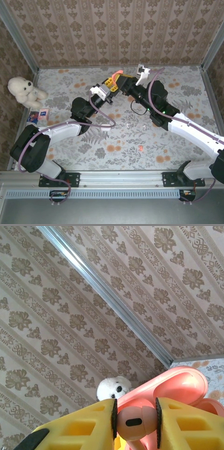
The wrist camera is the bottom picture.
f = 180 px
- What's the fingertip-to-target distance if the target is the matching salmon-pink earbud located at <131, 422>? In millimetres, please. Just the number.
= 11
